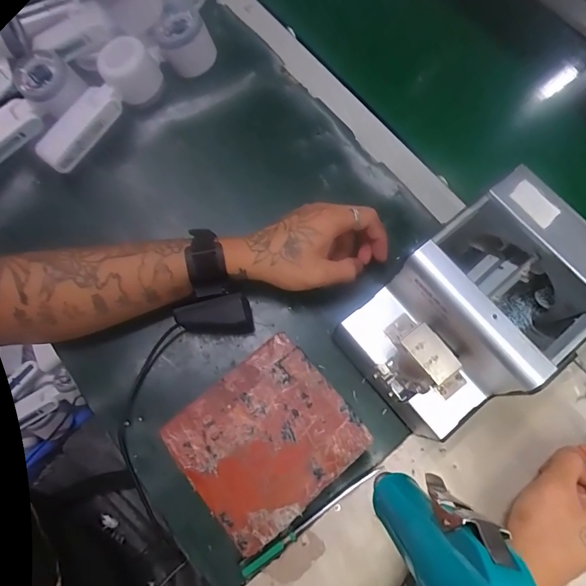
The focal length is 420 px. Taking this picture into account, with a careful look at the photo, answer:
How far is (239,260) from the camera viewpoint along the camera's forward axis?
387 millimetres

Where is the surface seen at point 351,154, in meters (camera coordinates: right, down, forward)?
(0.065, -0.155, 0.467)

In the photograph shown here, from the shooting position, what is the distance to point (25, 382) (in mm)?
646

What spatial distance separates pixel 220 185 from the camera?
50.4 centimetres

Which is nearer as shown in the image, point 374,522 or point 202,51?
point 374,522

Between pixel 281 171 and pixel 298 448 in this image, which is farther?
pixel 281 171

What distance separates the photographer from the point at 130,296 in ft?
1.26

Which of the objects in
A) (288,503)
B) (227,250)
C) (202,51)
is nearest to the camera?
(288,503)

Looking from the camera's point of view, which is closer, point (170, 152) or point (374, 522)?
point (374, 522)

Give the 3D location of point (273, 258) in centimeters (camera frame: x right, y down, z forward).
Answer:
(-1.8, -3.2, 37.9)

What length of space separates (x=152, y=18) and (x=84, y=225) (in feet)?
0.80

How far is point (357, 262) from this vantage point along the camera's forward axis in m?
0.41

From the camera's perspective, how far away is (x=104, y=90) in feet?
1.45

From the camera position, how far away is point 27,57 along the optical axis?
1.457ft

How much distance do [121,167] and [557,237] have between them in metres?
0.44

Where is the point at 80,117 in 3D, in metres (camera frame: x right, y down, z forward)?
(-0.229, -0.188, 0.446)

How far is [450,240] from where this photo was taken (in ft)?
1.12

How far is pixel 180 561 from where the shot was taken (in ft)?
1.51

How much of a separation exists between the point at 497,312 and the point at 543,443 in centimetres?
20.1

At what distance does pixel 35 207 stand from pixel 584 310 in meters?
0.54

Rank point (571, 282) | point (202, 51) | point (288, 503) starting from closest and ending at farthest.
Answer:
1. point (571, 282)
2. point (288, 503)
3. point (202, 51)

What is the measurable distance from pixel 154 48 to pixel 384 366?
0.41 meters

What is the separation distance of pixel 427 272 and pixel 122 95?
389 millimetres
